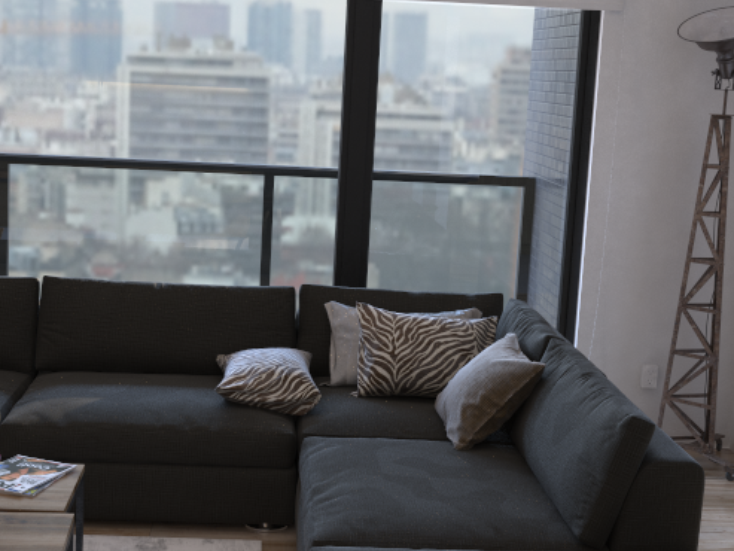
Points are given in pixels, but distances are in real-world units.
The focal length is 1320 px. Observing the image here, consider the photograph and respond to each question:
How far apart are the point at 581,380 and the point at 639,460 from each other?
502mm

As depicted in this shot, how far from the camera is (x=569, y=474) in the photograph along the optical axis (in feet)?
11.5

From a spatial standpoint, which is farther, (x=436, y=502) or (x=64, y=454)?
(x=64, y=454)

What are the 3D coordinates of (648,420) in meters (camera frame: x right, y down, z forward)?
(0.70, 0.36, 3.32)

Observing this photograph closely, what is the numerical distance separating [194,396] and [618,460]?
1.69 metres

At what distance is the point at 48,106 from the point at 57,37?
0.91 feet

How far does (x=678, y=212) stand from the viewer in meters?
5.49

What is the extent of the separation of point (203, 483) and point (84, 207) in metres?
1.61

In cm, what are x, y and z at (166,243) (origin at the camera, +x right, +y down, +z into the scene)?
(-83, -13, 543)

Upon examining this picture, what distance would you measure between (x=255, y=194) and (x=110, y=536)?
5.75 ft

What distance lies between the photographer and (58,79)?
208 inches

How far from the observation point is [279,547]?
13.7ft

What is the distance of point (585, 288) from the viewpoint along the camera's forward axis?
5.51 metres

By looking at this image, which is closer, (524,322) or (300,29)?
(524,322)

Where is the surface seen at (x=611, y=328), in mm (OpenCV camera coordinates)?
(1017, 221, 5544)

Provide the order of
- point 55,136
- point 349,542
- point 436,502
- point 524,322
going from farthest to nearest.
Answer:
1. point 55,136
2. point 524,322
3. point 436,502
4. point 349,542

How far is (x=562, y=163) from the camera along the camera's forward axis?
550cm

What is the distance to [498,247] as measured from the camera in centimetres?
554

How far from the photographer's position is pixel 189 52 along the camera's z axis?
17.4 ft

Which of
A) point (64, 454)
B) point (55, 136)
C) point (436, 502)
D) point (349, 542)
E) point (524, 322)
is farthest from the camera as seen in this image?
point (55, 136)

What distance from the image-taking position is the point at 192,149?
5382 mm

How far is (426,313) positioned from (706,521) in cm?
123

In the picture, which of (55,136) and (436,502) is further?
(55,136)
